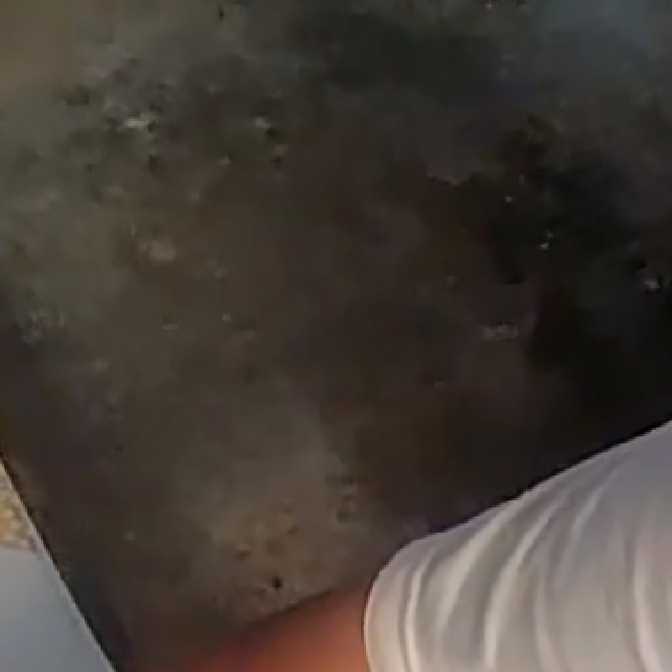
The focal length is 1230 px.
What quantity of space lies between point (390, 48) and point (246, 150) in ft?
0.795

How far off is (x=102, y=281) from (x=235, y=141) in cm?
20.5

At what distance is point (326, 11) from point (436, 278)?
42.5 cm

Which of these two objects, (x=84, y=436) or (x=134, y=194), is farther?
(x=134, y=194)

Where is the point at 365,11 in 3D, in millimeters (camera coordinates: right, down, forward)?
(34, -375, 1390)

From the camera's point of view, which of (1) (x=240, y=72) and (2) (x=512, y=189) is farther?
(1) (x=240, y=72)

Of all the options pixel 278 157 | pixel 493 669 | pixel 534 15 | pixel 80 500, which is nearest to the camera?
pixel 493 669

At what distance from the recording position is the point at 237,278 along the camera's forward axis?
3.633 feet

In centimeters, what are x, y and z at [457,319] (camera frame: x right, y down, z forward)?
(10.9, -1.6, 109.6)

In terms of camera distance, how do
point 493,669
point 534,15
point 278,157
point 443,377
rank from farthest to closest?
point 534,15 → point 278,157 → point 443,377 → point 493,669

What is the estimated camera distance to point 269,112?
4.029 ft

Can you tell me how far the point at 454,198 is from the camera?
1.167 m

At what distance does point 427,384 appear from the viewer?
106.1 centimetres

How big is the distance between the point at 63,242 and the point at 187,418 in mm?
232

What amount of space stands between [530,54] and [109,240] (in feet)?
1.725

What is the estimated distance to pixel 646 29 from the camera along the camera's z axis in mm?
1377

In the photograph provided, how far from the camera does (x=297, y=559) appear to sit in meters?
0.936

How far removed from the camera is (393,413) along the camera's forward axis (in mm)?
1038

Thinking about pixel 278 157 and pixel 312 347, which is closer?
pixel 312 347

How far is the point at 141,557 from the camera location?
0.919 meters

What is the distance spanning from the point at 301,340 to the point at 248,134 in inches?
9.79

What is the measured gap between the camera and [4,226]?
3.714 ft

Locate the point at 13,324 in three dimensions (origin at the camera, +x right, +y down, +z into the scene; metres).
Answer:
(-0.265, -0.011, 1.024)
